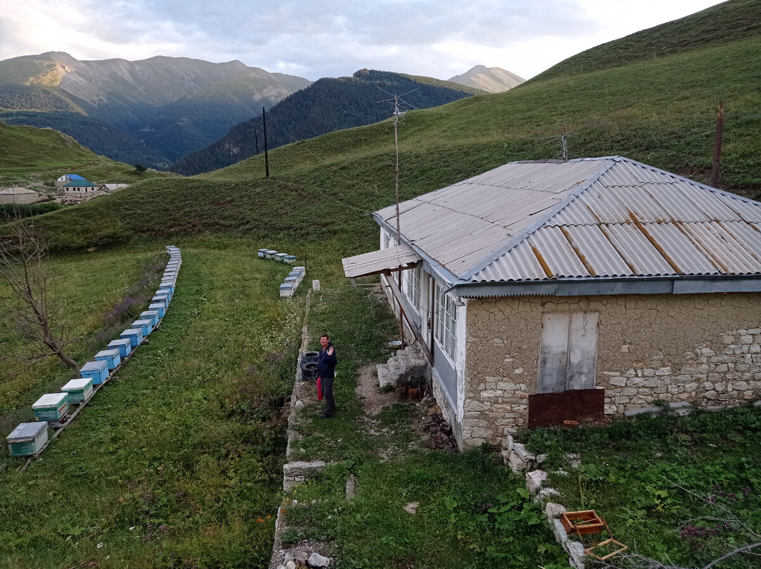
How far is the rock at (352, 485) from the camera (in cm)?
709.0
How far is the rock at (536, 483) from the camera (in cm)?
648.4
